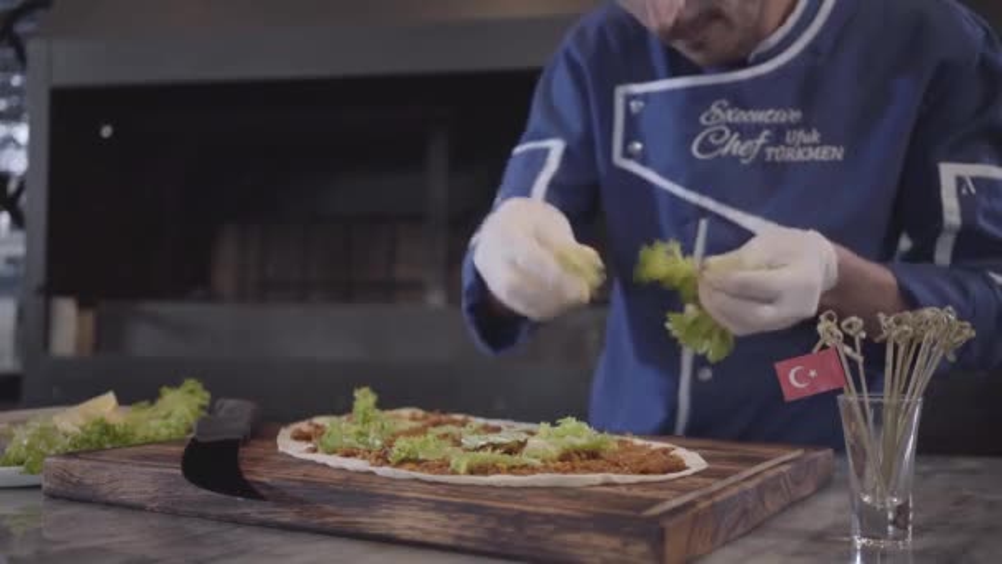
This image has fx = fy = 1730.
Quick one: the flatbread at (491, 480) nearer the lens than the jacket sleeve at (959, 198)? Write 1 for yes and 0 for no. 1
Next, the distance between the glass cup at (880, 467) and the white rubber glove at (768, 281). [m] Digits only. 0.27
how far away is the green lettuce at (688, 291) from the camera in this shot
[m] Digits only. 1.47
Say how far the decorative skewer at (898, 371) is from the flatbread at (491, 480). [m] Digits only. 0.28
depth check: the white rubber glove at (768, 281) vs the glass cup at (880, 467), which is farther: white rubber glove
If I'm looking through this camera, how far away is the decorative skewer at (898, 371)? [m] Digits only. 1.15
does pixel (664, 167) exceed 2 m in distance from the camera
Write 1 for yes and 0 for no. 0
